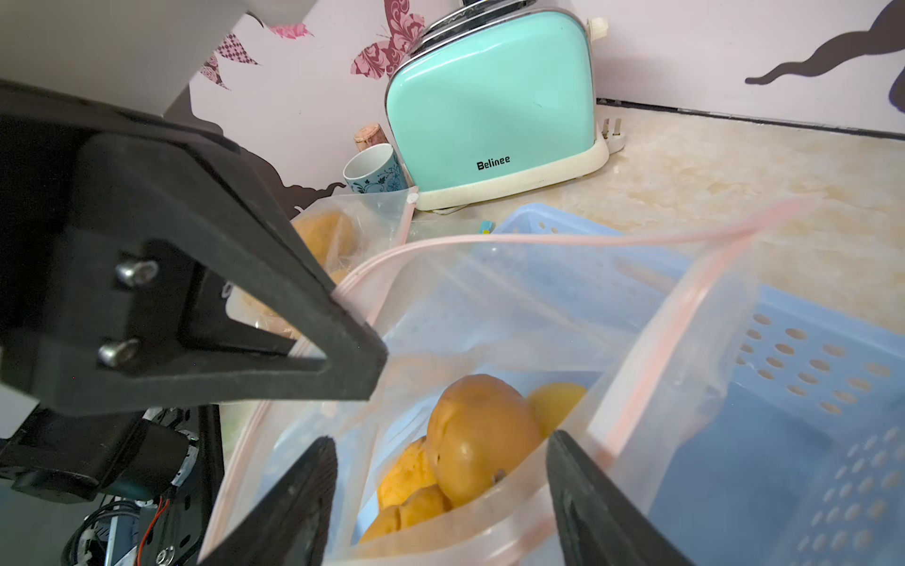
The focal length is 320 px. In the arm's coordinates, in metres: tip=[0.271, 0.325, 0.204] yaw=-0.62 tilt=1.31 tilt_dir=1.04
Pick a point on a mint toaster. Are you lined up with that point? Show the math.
Mint toaster: pixel (495, 128)
Spot straight below the gripper: (531, 558)
Offset right in the image ~ 0.047 m (as if seen from straight overhead; perspective puts the point's pixel left of the landing spot)
Offset up in the image ~ 0.358 m
Image right, in the arm's axes = (cos(yaw), sin(yaw)) = (cos(-0.62), sin(-0.62)) = (0.814, -0.581)
Image up, in the arm's axes = (-sin(yaw), cos(yaw)) = (0.581, 0.814)
Move = offset right * image right + offset up * image up = 0.047 * (0.814, -0.581) + 0.358 * (0.581, 0.814) = (0.246, 0.264) m
New position = tip + move = (0.271, 0.325) + (0.246, 0.264) = (0.517, 0.589) m
Length of the move = sqrt(0.246**2 + 0.264**2) = 0.361 m
Lined up (within 0.02 m)? 0.361 >= 0.02, so no
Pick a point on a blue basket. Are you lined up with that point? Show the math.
Blue basket: pixel (784, 488)
Spot straight below the gripper: (531, 558)
Offset right in the image ~ 0.153 m
Offset up in the image ~ 0.023 m
Image right, in the arm's axes = (cos(yaw), sin(yaw)) = (cos(-0.62), sin(-0.62)) = (0.814, -0.581)
Image up, in the arm's axes = (-sin(yaw), cos(yaw)) = (0.581, 0.814)
Move = offset right * image right + offset up * image up = 0.153 * (0.814, -0.581) + 0.023 * (0.581, 0.814) = (0.138, -0.070) m
New position = tip + move = (0.271, 0.325) + (0.138, -0.070) = (0.409, 0.255) m
Length of the move = sqrt(0.138**2 + (-0.070)**2) = 0.155 m
Lined up (within 0.02 m)? 0.155 >= 0.02, so no
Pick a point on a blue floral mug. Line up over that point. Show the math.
Blue floral mug: pixel (372, 173)
Spot straight below the gripper: (531, 558)
Offset right in the image ~ -0.120 m
Offset up in the image ~ 0.359 m
Image right, in the arm's axes = (cos(yaw), sin(yaw)) = (cos(-0.62), sin(-0.62)) = (0.814, -0.581)
Image up, in the arm's axes = (-sin(yaw), cos(yaw)) = (0.581, 0.814)
Move = offset right * image right + offset up * image up = -0.120 * (0.814, -0.581) + 0.359 * (0.581, 0.814) = (0.111, 0.362) m
New position = tip + move = (0.271, 0.325) + (0.111, 0.362) = (0.382, 0.687) m
Length of the move = sqrt(0.111**2 + 0.362**2) = 0.379 m
Lined up to begin with (within 0.02 m)? 0.379 >= 0.02, so no
